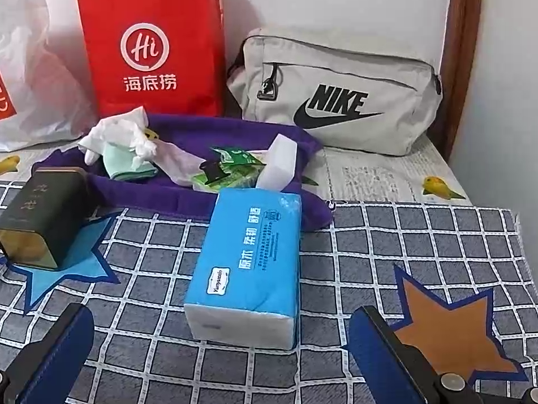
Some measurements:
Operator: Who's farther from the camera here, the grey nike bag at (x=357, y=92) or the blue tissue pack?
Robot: grey nike bag
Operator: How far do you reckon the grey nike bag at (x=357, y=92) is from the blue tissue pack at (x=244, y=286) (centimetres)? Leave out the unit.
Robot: 39
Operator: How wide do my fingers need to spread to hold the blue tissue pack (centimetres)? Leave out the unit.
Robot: 9
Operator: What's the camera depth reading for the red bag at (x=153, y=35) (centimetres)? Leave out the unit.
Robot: 51
